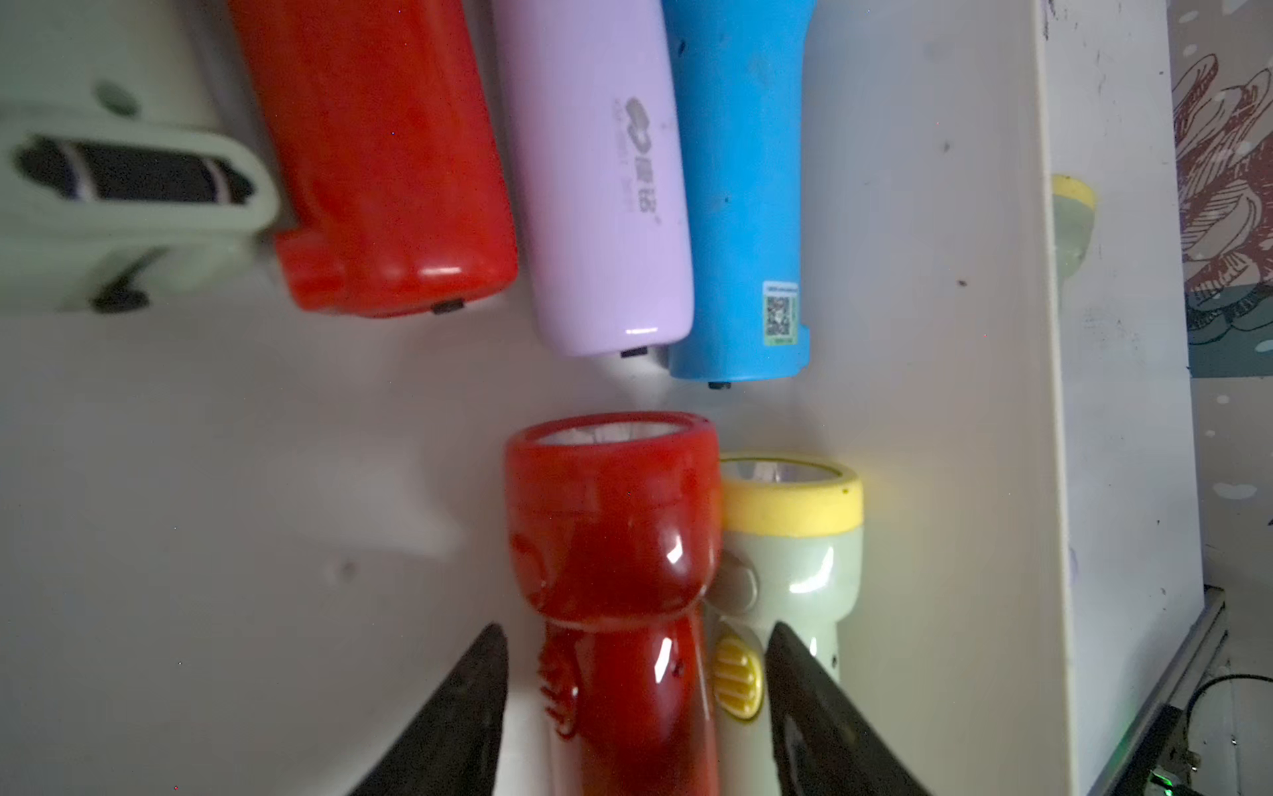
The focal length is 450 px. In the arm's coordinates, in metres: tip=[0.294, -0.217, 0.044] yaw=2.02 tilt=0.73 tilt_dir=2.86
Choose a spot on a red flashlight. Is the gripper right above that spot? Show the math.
Red flashlight: pixel (364, 73)
Where the gripper would land: (634, 641)
Offset right in the image ≈ -0.051 m
Offset up in the image ≈ 0.094 m
Image right, in the arm's axes = (cos(yaw), sin(yaw)) = (cos(2.02), sin(2.02)) = (-0.434, 0.901)
Image up, in the arm's axes = (-sin(yaw), cos(yaw)) = (-0.901, -0.434)
Move = offset right · image right + offset up · image up = -0.051 · (-0.434, 0.901) + 0.094 · (-0.901, -0.434) = (-0.063, -0.087) m
Target = tip + move = (0.294, -0.217) + (-0.063, -0.087) = (0.231, -0.304) m
Length of the move = √((-0.063)² + (-0.087)²) = 0.107 m
Lined up (within 0.02 m)? 0.107 ≥ 0.02, so no
